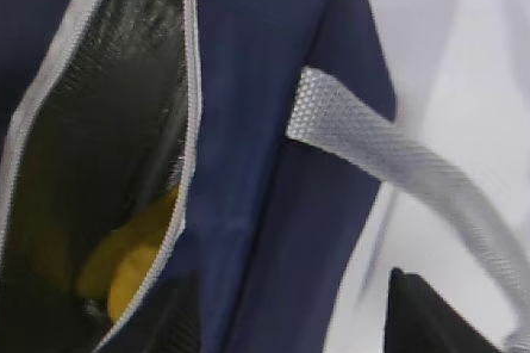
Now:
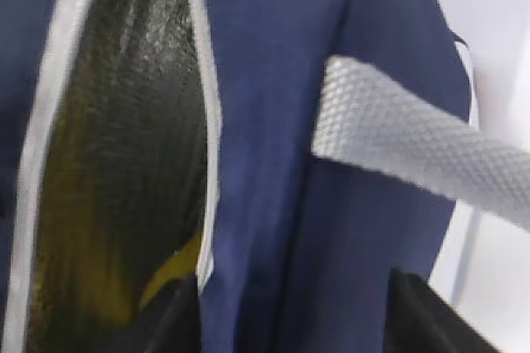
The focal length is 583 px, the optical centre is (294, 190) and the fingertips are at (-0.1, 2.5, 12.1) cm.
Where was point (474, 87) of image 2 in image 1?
[398, 104]
